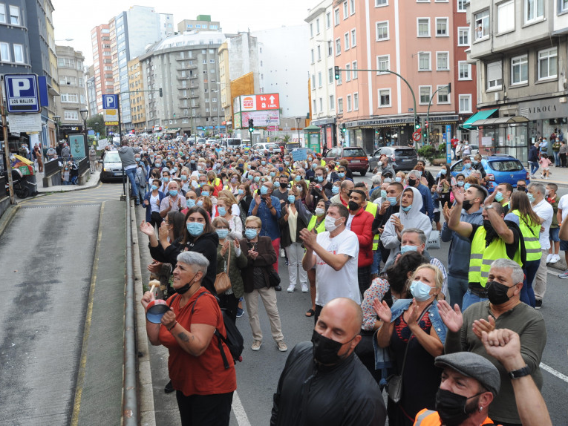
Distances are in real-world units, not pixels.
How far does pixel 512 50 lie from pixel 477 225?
36.4m

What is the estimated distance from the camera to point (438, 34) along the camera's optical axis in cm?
5563

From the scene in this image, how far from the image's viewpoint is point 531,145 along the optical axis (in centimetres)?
3756

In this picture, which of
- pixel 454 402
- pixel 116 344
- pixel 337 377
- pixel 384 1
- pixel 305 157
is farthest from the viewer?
pixel 384 1

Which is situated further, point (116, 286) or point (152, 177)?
point (152, 177)

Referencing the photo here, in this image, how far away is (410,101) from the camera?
54.6 m

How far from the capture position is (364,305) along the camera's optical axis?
14.8ft

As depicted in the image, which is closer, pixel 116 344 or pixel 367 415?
pixel 367 415

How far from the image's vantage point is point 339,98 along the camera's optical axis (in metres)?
64.0

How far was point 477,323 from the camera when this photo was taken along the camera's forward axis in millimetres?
3243

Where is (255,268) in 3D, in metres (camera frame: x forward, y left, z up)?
(7.66, 0.37, -0.71)

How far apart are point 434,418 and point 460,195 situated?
404 centimetres

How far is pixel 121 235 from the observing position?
14.7 meters

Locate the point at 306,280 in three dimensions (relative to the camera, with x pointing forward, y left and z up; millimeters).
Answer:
(10614, -396, -1208)

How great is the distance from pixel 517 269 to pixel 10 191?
17.1 m

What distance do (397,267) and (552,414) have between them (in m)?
2.41

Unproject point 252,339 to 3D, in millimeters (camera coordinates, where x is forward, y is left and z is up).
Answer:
(8216, 429, -1741)

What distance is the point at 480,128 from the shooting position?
42.9 meters

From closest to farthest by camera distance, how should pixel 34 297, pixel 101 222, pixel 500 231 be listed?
pixel 500 231
pixel 34 297
pixel 101 222

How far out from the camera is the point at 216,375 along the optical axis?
14.4 feet

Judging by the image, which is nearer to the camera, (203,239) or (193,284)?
(193,284)

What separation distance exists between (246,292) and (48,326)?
385cm

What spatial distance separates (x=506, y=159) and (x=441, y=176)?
8.50 m
